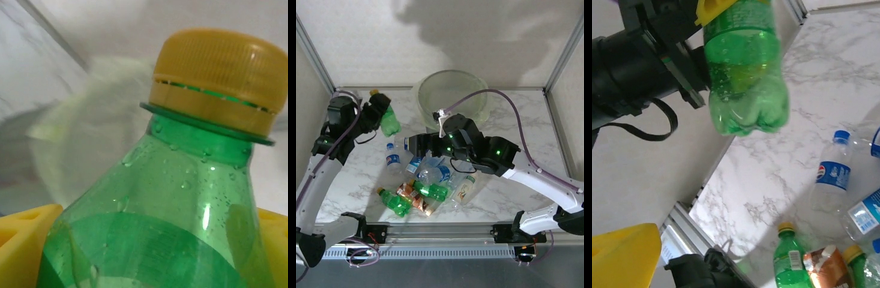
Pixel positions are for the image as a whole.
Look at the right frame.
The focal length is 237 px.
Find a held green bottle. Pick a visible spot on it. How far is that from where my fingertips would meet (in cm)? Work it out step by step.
Where the fingertips would meet: pixel (772, 237), depth ≈ 9.3 cm
Held green bottle: pixel (744, 66), depth ≈ 16.4 cm
Ahead = object depth - fingertip depth = 16.4 - 9.3 = 7.1 cm
Right of the fingertips ≈ -1.9 cm
Down from the fingertips ≈ -9.1 cm
Total distance = sqrt(ahead^2 + right^2 + down^2) = sqrt(7.1^2 + (-1.9)^2 + (-9.1)^2) = 11.7 cm
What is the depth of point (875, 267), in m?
0.275
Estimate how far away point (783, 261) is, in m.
0.382
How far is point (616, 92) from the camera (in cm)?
17.0
